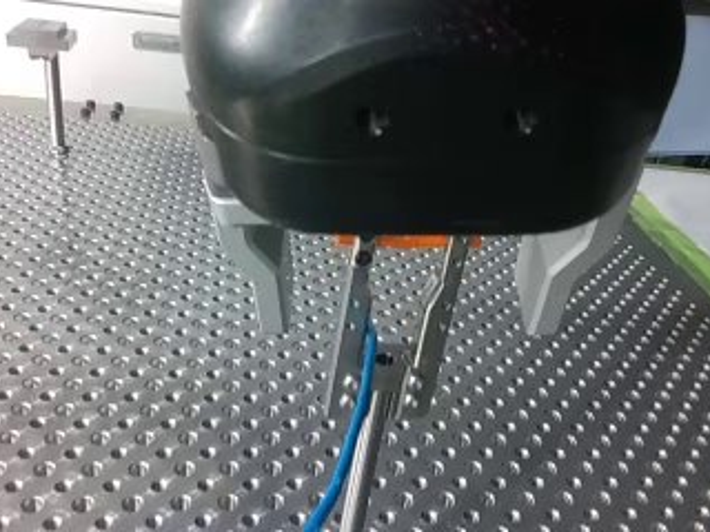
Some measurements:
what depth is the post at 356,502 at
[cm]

The post at 356,502 sits about 21.7 cm away.

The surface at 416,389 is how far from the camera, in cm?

Depth: 19.5 cm.

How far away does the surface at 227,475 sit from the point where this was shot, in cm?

It's about 30.8 cm away.

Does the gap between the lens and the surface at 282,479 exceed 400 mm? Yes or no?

no

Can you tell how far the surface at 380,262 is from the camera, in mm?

Roughly 518 mm from the viewpoint.

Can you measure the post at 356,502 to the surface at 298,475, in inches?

Roughly 4.1 in.

